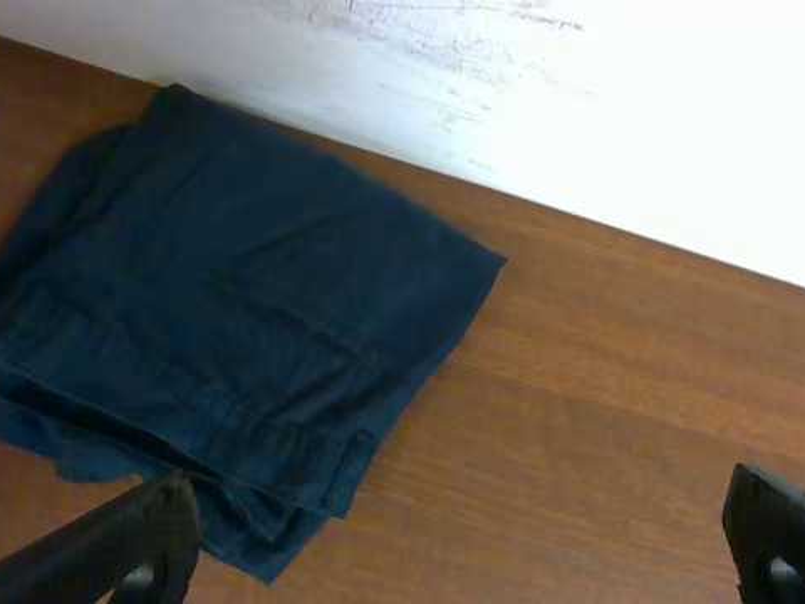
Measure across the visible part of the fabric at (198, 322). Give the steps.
Real size ~ 28.9 cm
Edges: (19, 220), (387, 430)
Size in pixels = sqrt((387 - 19)**2 + (430 - 220)**2) = 424 px
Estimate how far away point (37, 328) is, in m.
0.298
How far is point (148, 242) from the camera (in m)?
0.340
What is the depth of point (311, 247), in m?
0.361
